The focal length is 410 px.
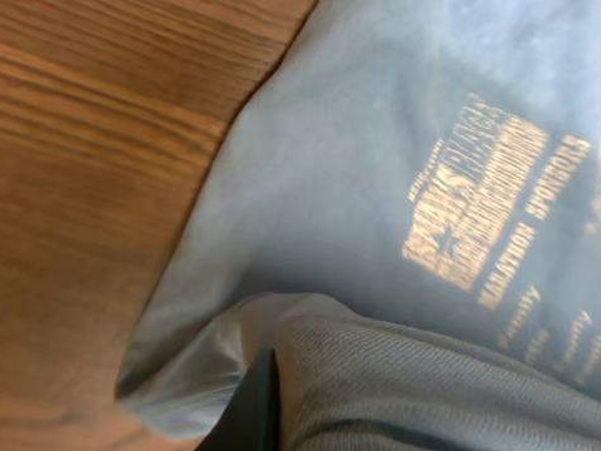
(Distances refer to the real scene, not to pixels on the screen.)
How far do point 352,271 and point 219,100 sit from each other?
0.105 meters

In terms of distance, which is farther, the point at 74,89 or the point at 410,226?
the point at 410,226

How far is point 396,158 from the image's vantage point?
0.199 m

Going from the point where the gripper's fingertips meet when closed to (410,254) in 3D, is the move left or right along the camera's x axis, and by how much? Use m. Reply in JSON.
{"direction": "right", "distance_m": 0.059}

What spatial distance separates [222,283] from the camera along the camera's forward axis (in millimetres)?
198

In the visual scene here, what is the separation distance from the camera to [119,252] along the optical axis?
0.620 ft

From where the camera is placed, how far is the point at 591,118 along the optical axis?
0.210 metres

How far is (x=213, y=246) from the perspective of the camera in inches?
7.59

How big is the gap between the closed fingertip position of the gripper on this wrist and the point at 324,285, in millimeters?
114

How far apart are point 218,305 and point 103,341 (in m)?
0.060

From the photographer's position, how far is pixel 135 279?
0.193 meters

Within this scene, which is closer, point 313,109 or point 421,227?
point 313,109

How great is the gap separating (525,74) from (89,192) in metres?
0.215

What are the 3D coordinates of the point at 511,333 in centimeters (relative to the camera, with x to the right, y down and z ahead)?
(11.9, 6.1, 23.0)

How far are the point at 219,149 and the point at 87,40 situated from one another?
0.229ft

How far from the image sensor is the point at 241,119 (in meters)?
0.183

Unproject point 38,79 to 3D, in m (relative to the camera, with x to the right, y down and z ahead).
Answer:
(-0.110, -0.061, 0.168)

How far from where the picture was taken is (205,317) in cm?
19.9

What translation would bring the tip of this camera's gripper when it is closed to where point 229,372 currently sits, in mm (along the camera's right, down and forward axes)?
(-32, 37, 99)

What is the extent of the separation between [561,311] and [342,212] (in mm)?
142

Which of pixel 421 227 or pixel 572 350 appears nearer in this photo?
pixel 421 227

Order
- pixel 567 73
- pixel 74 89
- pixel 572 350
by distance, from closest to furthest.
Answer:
pixel 74 89 < pixel 567 73 < pixel 572 350

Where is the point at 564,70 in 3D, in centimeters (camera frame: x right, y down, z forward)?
(13.0, -7.7, 20.1)

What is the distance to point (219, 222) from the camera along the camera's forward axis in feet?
0.626

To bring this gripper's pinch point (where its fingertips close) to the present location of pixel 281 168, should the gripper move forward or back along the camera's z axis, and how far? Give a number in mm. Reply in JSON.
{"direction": "forward", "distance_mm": 95}

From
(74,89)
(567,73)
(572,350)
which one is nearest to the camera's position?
(74,89)

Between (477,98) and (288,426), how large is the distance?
186 millimetres
